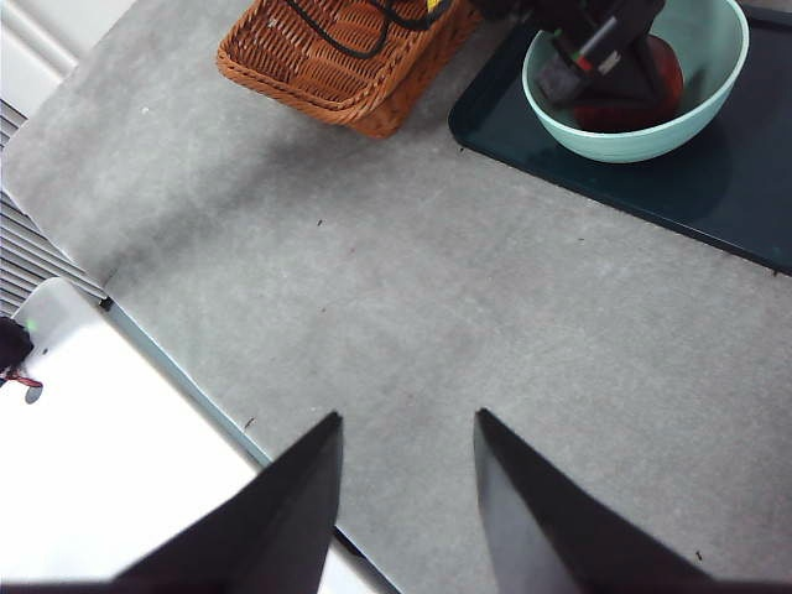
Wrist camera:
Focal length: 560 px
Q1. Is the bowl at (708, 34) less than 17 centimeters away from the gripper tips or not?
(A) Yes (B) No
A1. (B)

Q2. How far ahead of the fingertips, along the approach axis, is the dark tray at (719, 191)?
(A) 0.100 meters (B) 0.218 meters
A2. (B)

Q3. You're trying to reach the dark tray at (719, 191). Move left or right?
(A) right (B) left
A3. (A)

